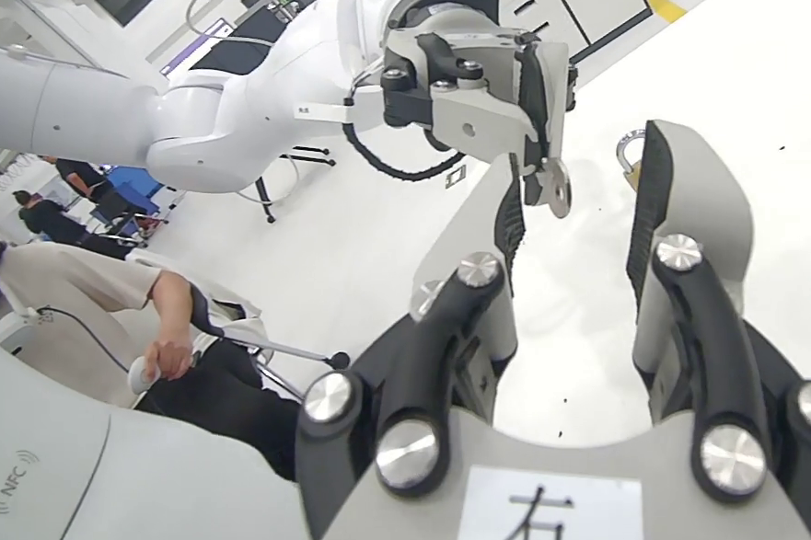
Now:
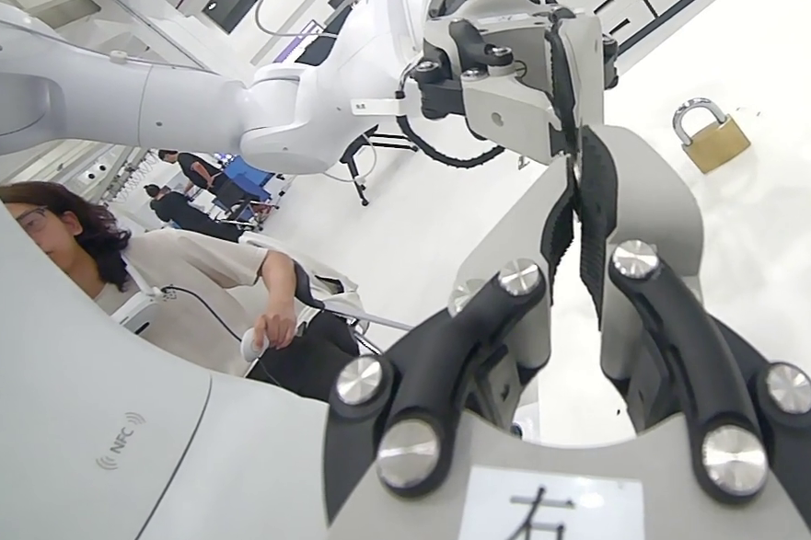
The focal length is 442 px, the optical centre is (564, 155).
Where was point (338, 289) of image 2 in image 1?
[238, 314]
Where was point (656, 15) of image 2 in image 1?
[589, 42]
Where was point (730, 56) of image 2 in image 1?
[663, 89]
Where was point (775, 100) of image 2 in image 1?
[704, 133]
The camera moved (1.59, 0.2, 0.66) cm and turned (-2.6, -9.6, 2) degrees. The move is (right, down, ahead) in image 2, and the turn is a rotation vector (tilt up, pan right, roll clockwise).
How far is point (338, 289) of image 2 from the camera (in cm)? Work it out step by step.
Same point in image 1: (238, 314)
Lens distortion: too large to triangulate
Depth by eye ≈ 169.2 cm
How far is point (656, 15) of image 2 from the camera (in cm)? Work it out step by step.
Same point in image 1: (589, 42)
Lens distortion: small
Corrected for the turn = (589, 42) rotated by (2.6, 9.6, -2) degrees = (661, 15)
Parallax in x = 661 − 656 = 5 px, too small to triangulate
Depth by eye ≈ 203.9 cm
